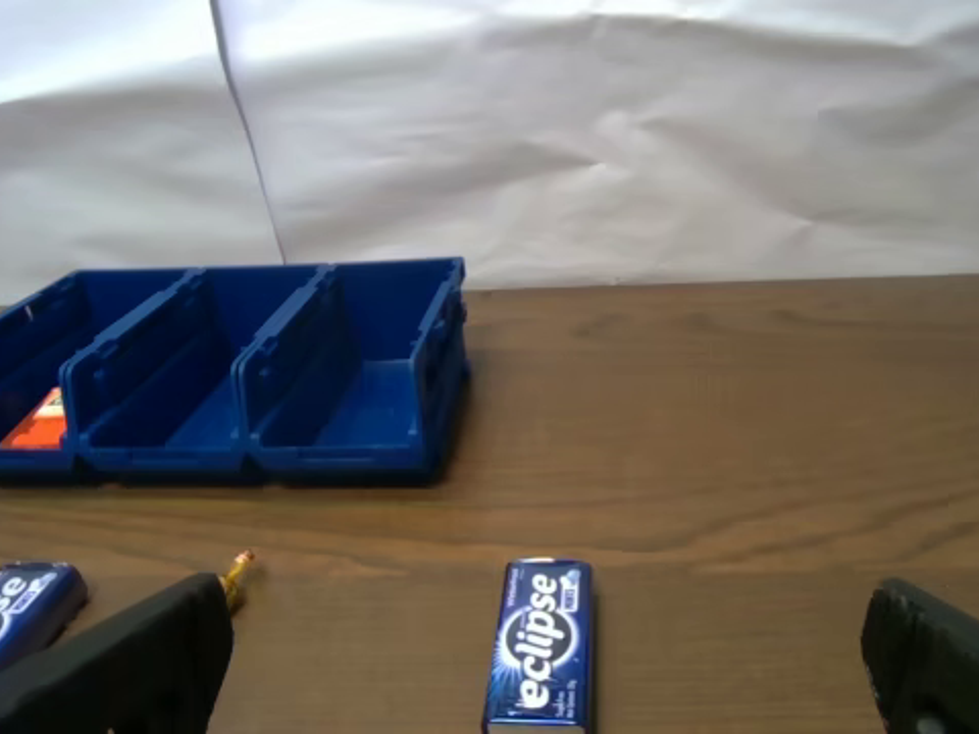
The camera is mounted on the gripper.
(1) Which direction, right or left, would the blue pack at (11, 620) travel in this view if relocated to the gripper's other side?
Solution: Right.
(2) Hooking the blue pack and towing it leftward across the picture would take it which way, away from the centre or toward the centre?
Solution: Away from the centre.
